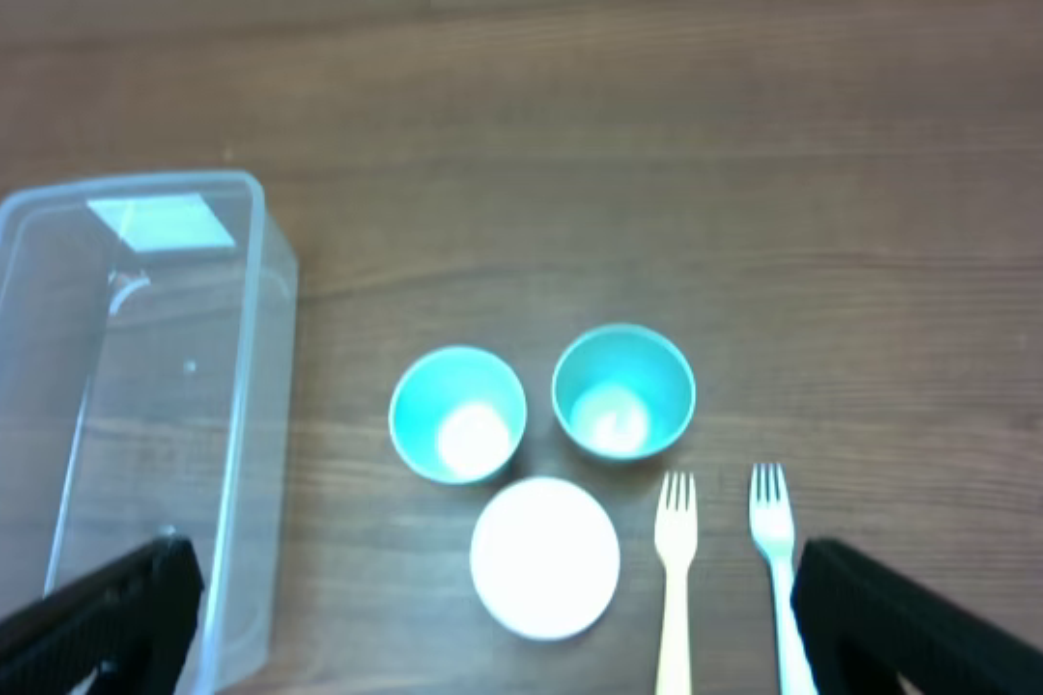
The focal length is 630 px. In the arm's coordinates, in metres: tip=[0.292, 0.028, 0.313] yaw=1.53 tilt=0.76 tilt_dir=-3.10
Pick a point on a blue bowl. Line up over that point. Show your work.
Blue bowl: pixel (460, 398)
Spot straight below the gripper: (524, 564)
Gap right in the image: about -0.043 m
Gap up in the image: about 0.104 m
Image right, in the arm's axes = (cos(yaw), sin(yaw)) = (cos(1.53), sin(1.53)) = (0.041, 0.999)
Image up, in the arm's axes = (-sin(yaw), cos(yaw)) = (-0.999, 0.041)
Move = gap right * image right + gap up * image up = -0.043 * (0.041, 0.999) + 0.104 * (-0.999, 0.041) = (-0.106, -0.039) m
Goal = tip + move = (0.292, 0.028) + (-0.106, -0.039) = (0.186, -0.011) m
Distance to move = sqrt((-0.106)^2 + (-0.039)^2) = 0.113 m
Lined up before the move (within 0.02 m)? 0.113 >= 0.02, so no
